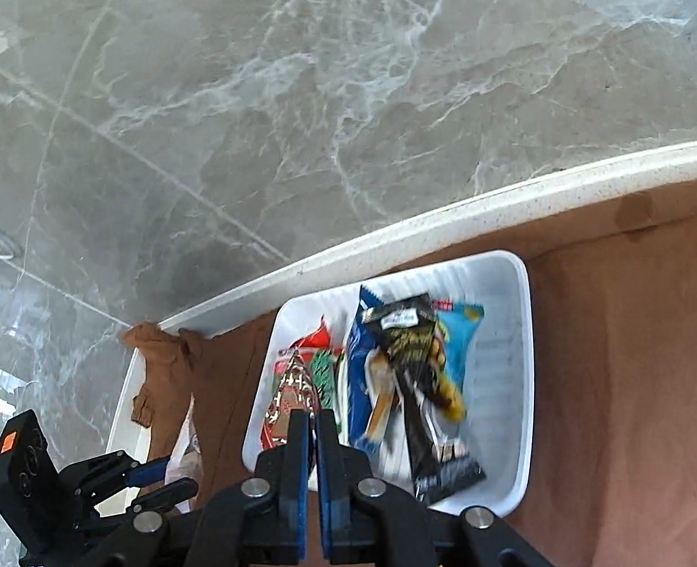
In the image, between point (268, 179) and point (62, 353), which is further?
point (62, 353)

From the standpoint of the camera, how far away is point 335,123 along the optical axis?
0.225 meters

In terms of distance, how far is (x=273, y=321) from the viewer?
1.400ft

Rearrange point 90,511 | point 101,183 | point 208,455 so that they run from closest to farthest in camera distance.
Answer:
point 90,511 → point 101,183 → point 208,455

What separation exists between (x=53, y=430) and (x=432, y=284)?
0.662 meters

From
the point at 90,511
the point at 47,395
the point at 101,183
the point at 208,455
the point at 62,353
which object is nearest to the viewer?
the point at 90,511

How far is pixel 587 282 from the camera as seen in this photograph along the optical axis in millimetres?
227

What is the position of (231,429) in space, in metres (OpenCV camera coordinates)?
(-0.142, 0.178, 0.382)

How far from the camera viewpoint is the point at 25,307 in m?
0.429

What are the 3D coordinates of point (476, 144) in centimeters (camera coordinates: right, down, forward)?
(9.2, -10.0, 22.4)

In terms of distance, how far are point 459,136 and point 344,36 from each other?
102 millimetres

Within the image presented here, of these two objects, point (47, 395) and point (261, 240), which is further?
point (47, 395)

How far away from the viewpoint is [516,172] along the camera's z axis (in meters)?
0.236

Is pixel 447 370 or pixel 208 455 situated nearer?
pixel 447 370

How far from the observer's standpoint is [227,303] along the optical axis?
1.445 feet

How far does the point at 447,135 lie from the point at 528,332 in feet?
0.479

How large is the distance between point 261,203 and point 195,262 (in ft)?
0.486

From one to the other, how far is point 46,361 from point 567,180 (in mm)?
774

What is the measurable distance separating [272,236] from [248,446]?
214mm

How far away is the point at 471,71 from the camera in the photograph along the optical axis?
17.7 cm

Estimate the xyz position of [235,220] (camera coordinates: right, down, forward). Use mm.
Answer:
(-107, -63, 320)

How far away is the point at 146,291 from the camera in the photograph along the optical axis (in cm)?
46.4

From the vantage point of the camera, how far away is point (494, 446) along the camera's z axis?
214mm
